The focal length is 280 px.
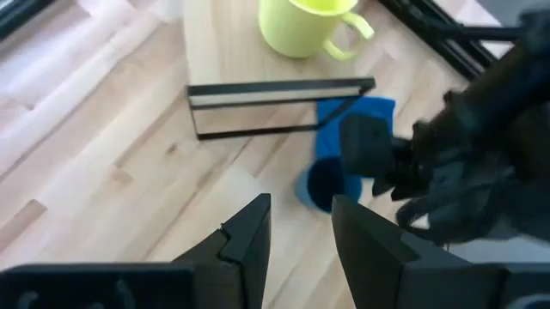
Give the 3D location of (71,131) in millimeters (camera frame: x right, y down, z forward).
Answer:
(-296, -36, 396)

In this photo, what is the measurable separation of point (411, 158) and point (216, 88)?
19.9 cm

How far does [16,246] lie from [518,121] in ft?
1.777

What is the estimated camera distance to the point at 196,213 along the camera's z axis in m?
0.416

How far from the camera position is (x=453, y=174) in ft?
0.746

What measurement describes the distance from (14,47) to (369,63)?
57.2 cm

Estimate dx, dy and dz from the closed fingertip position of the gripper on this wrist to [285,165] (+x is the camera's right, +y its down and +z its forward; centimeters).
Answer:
(0.4, -0.6, 35.1)

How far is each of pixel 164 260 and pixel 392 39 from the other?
568mm

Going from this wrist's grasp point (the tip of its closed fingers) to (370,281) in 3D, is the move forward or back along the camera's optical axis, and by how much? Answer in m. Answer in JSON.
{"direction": "back", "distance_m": 0.037}

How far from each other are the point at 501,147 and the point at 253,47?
25.4cm

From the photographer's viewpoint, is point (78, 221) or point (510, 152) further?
point (78, 221)

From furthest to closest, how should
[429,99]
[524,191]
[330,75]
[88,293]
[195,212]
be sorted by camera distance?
[429,99] > [195,212] > [330,75] > [524,191] > [88,293]

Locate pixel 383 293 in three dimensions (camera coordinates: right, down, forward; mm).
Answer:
(25, 33, 66)

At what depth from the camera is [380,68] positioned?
1.748 ft

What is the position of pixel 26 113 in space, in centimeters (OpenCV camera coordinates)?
(-35.3, -6.1, 38.7)

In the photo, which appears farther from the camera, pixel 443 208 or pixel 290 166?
pixel 290 166

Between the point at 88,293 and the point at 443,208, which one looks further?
the point at 443,208

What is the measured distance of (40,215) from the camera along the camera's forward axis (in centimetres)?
37.1

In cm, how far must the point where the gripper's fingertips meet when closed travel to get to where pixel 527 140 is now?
14.3

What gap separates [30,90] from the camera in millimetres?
393

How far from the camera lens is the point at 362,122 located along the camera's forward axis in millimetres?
259

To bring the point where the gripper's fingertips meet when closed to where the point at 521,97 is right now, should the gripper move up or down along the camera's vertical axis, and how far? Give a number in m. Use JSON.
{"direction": "up", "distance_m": 0.056}

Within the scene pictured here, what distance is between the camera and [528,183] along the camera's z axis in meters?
0.153

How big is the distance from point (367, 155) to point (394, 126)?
30.7cm

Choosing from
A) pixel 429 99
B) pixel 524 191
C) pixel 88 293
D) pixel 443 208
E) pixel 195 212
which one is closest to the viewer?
pixel 88 293

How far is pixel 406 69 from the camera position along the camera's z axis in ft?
1.794

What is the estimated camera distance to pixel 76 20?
1.387ft
